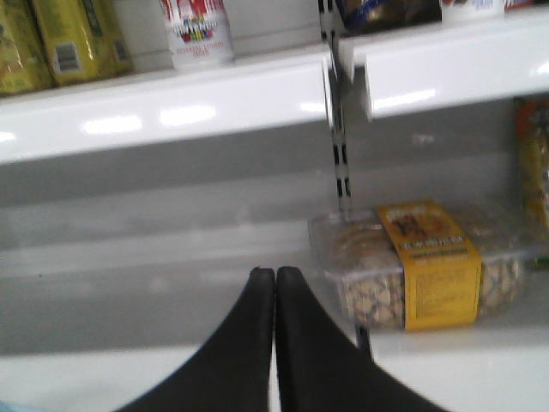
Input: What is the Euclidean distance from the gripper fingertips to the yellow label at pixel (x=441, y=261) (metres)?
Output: 0.329 m
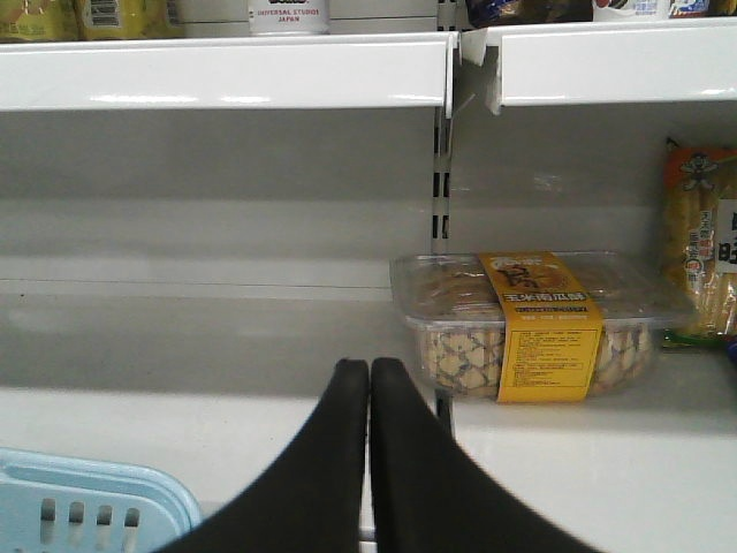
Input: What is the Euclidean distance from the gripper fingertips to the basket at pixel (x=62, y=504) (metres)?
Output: 0.322 m
